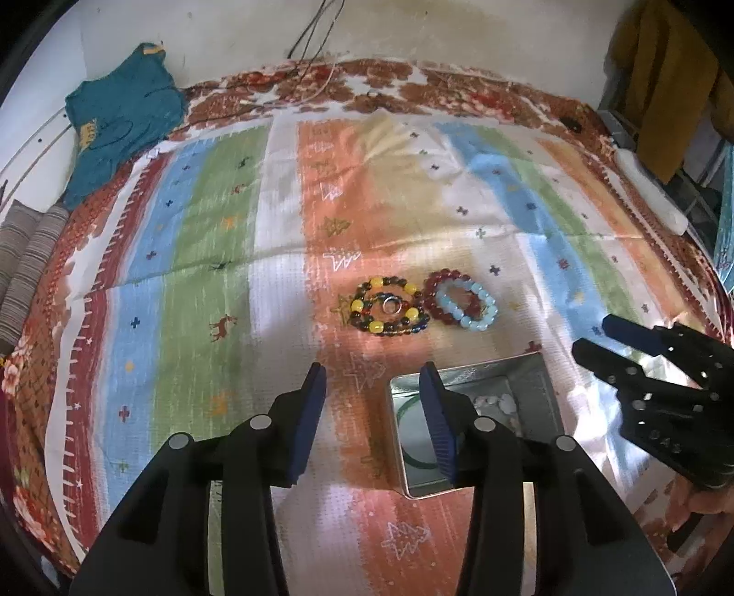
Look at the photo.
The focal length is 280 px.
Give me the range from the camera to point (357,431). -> 22.6 centimeters
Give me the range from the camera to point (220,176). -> 39.3 centimeters
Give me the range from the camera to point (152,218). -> 34.0 centimeters
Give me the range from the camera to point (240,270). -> 28.5 centimeters
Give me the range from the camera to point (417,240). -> 33.7 centimeters
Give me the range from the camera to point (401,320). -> 28.3 centimeters
